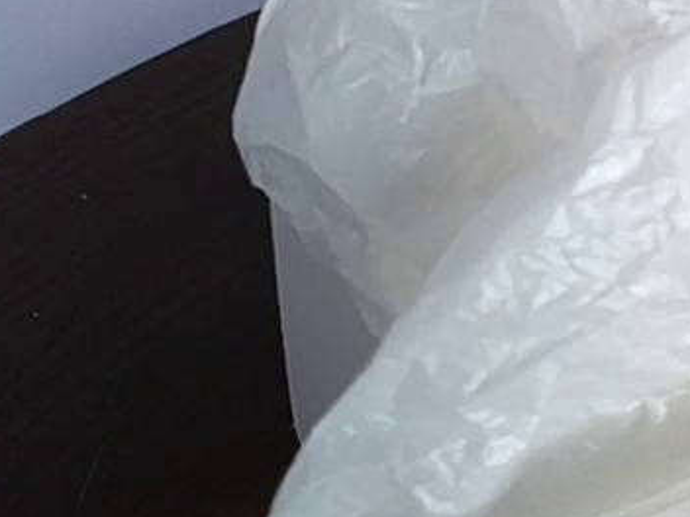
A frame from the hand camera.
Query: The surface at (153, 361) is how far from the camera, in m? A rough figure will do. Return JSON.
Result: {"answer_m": 0.46}
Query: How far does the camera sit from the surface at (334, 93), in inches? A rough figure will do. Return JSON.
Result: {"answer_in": 6}
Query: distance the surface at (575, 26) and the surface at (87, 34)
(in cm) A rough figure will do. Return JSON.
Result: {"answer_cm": 60}
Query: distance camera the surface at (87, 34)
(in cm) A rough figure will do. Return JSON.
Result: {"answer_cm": 61}
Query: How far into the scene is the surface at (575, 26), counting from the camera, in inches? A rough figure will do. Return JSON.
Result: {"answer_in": 4}
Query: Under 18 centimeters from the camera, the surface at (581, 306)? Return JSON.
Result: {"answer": true}
